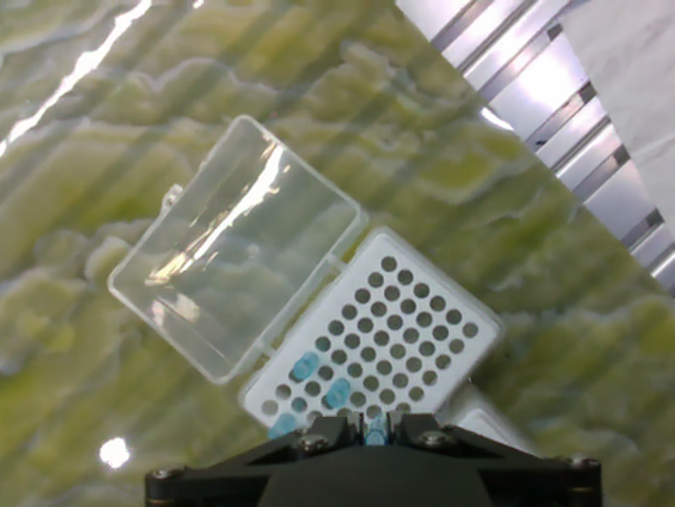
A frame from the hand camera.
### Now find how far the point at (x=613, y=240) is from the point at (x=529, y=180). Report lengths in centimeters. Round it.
That's roughly 6 cm.

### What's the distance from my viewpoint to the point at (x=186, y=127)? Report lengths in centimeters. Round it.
About 38 cm from the camera.

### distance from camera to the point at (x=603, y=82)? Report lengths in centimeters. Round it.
About 35 cm.

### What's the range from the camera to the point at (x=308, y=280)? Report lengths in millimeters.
374 mm.

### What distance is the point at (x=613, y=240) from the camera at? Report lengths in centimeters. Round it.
Looks like 36 cm.

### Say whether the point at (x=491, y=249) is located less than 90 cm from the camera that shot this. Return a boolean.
true

